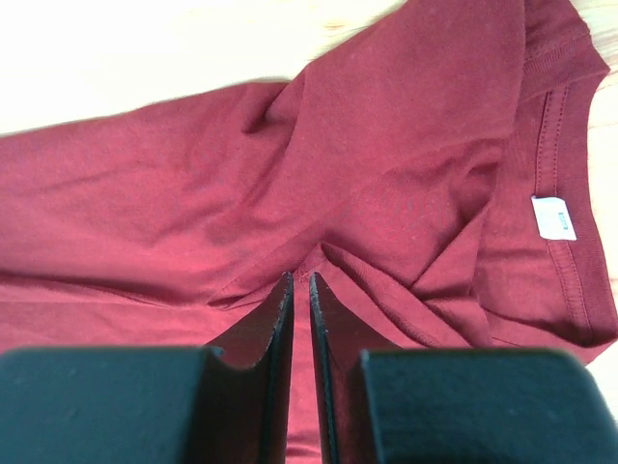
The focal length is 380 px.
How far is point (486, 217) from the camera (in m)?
0.226
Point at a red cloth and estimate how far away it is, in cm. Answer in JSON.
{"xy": [384, 171], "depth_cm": 21.3}
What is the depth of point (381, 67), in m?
0.176
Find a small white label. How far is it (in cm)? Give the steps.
Location: (554, 222)
Opposite edges: (548, 197), (558, 239)
Size in pixels = √((558 - 548)² + (239 - 197)²) = 43 px
Physical size ≈ 2.6 cm
Distance from the camera = focal length × physical size / size in pixels = 380 × 2.6 / 43 = 23.0 cm
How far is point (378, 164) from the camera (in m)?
0.208
